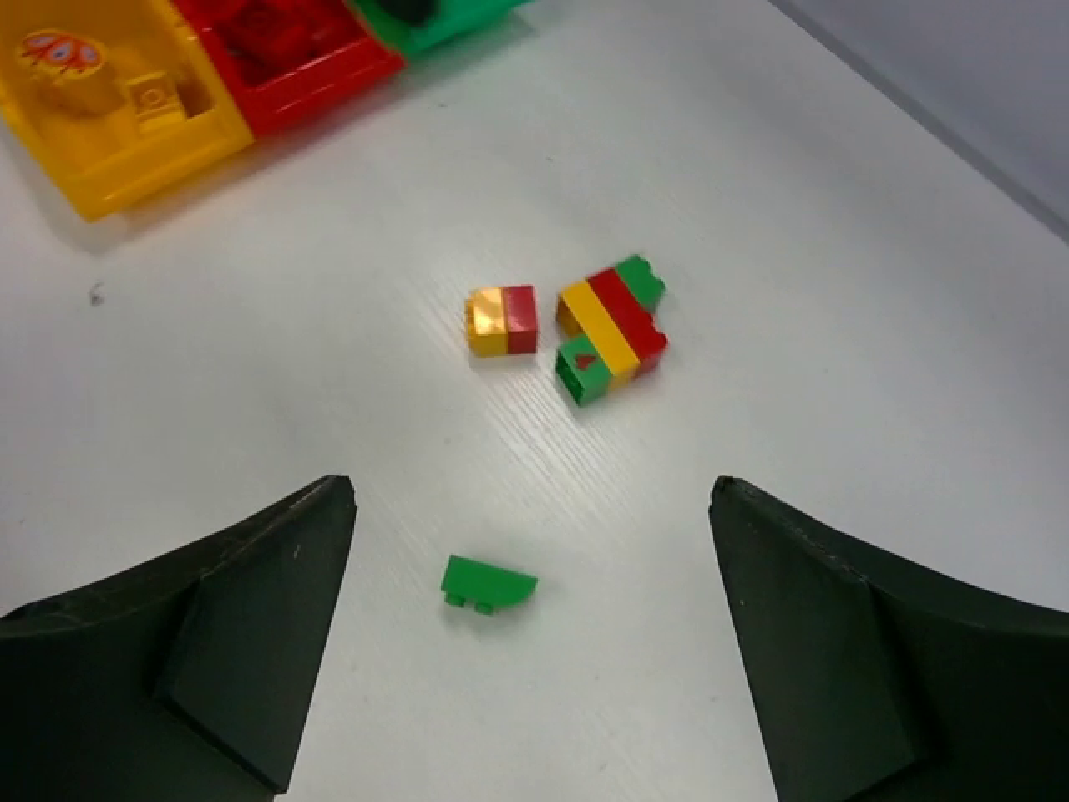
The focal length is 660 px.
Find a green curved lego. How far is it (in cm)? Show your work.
Location: (488, 585)
Edges: (443, 577), (523, 599)
Apparent size = sqrt((523 - 443)^2 + (599 - 577)^2) = 83 px
True size ≈ 4.3 cm
Depth = focal length * true size / apparent size = 660 * 4.3 / 83 = 34.2 cm
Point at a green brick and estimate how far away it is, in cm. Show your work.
Location: (588, 376)
Edges: (564, 343), (598, 395)
Apparent size = sqrt((598 - 564)^2 + (395 - 343)^2) = 62 px
True size ≈ 3.6 cm
Depth = focal length * true size / apparent size = 660 * 3.6 / 62 = 38.3 cm
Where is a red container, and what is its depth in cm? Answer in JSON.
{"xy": [291, 59], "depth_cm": 44.3}
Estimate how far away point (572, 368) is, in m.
0.380
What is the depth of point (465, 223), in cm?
45.0
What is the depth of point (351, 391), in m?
0.403
